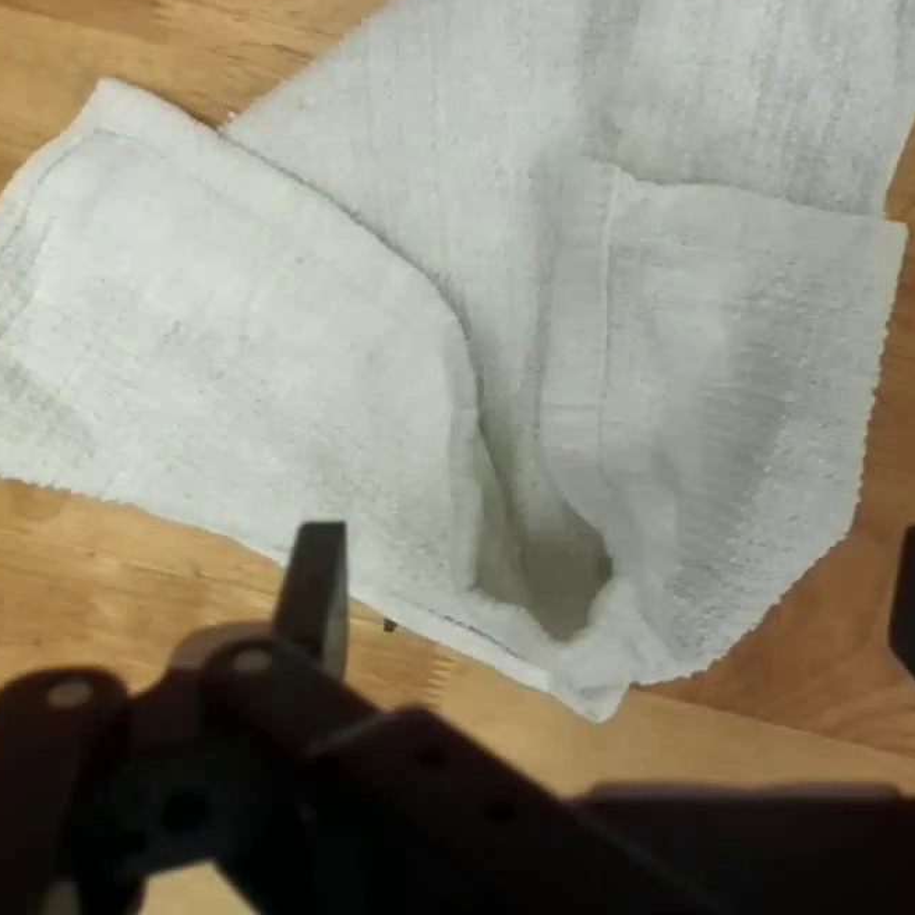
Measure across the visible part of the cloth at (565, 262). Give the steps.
Actual size ≈ 22.5 cm
Opposite edges: (48, 145), (883, 335)
Size in the image = √((883 - 48)² + (335 - 145)²) = 856 px
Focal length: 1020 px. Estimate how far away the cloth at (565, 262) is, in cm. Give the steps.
Distance = focal length · actual size / size in the image = 1020 · 22.5 / 856 = 26.8 cm
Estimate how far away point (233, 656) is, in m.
0.114
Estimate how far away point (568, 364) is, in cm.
27.3
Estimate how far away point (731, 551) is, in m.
0.253
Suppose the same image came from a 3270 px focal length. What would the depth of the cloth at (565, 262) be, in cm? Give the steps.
Distance = focal length · actual size / size in the image = 3270 · 22.5 / 856 = 86.0 cm
